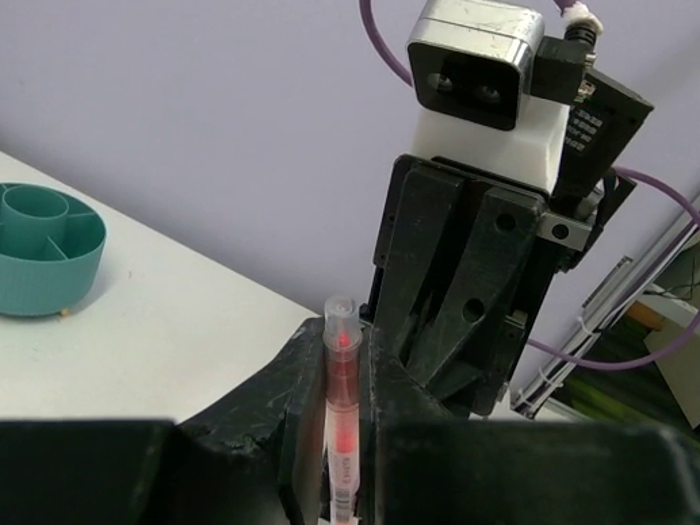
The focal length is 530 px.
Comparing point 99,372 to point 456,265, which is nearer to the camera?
point 456,265

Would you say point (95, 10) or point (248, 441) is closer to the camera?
point (248, 441)

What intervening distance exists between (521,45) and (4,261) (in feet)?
1.77

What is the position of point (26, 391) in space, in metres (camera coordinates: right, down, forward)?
(-0.318, 0.127, 0.523)

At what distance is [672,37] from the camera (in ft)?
2.03

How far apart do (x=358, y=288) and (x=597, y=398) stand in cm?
247.4

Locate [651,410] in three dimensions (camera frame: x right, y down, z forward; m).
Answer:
(1.746, 0.857, 2.976)

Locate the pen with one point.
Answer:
(341,409)

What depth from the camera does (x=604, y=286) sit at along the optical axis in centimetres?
77.2

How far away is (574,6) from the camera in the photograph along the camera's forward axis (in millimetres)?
185

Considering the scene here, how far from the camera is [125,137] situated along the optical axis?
2.710ft

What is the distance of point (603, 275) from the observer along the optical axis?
76.9 cm

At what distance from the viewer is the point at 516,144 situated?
0.20 metres

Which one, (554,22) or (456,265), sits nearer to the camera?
(456,265)

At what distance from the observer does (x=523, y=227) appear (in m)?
0.18

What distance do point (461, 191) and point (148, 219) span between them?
0.78 meters

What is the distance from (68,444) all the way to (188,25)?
805 mm

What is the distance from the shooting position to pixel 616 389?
3.00 m
